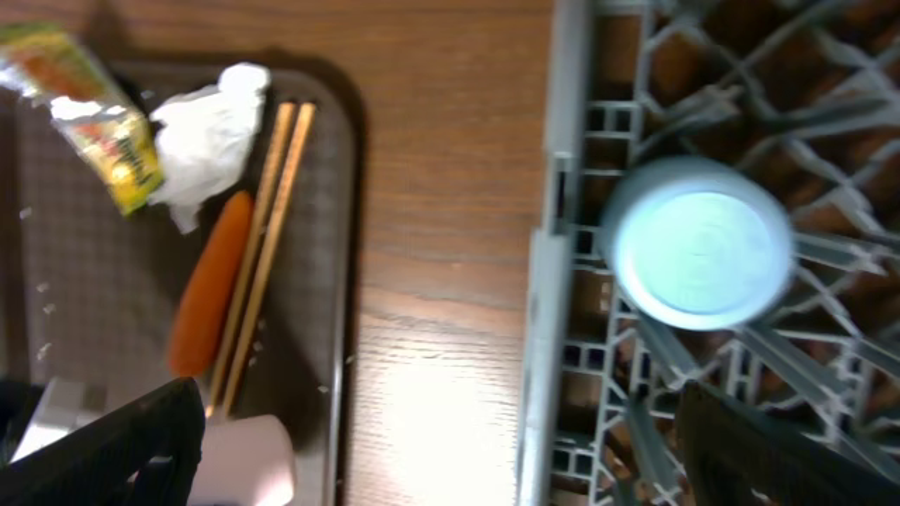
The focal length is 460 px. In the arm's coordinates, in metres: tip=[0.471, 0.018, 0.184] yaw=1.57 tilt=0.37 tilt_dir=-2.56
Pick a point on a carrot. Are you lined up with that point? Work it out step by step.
Carrot: at (194, 336)
Going straight down, the gripper lands at: (513, 271)
Error right in the picture ≈ -0.213 m
Error up in the picture ≈ -0.051 m
Picture right, in the arm's axes = (cos(yaw), sin(yaw)) = (cos(1.57), sin(1.57)) = (0.001, 1.000)
Picture up, in the arm's axes = (-sin(yaw), cos(yaw)) = (-1.000, 0.001)
Move = error right * picture right + error up * picture up = -0.213 * (0.001, 1.000) + (-0.051) * (-1.000, 0.001) = (0.051, -0.213) m
Target = tip + move = (0.471, 0.018) + (0.051, -0.213) = (0.522, -0.195) m
Length of the move = sqrt(0.051^2 + (-0.213)^2) = 0.219 m
Lined up (within 0.02 m)? 0.219 >= 0.02, so no
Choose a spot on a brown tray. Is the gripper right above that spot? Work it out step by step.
Brown tray: at (94, 266)
Going straight down, the gripper lands at: (513, 271)
Error right in the picture ≈ -0.321 m
Error up in the picture ≈ -0.010 m
Picture right, in the arm's axes = (cos(yaw), sin(yaw)) = (cos(1.57), sin(1.57)) = (0.001, 1.000)
Picture up, in the arm's axes = (-sin(yaw), cos(yaw)) = (-1.000, 0.001)
Move = error right * picture right + error up * picture up = -0.321 * (0.001, 1.000) + (-0.010) * (-1.000, 0.001) = (0.010, -0.321) m
Target = tip + move = (0.471, 0.018) + (0.010, -0.321) = (0.481, -0.303) m
Length of the move = sqrt(0.010^2 + (-0.321)^2) = 0.321 m
Lined up (within 0.02 m)? 0.321 >= 0.02, so no
